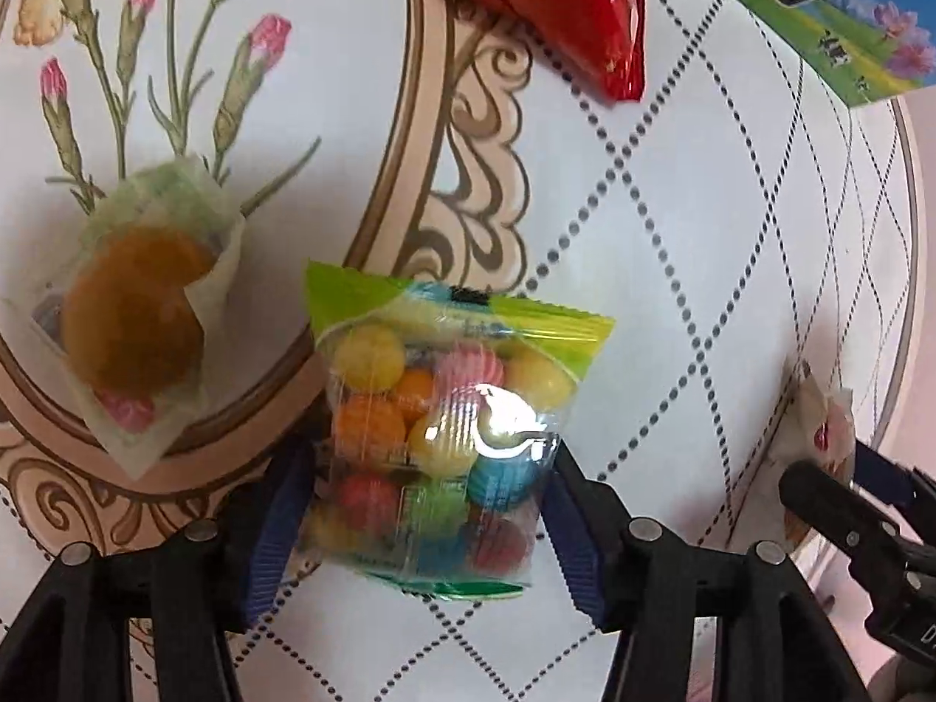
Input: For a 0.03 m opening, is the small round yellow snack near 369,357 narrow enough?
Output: yes
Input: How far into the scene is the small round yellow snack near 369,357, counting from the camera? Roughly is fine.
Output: It's about 0.08 m away.
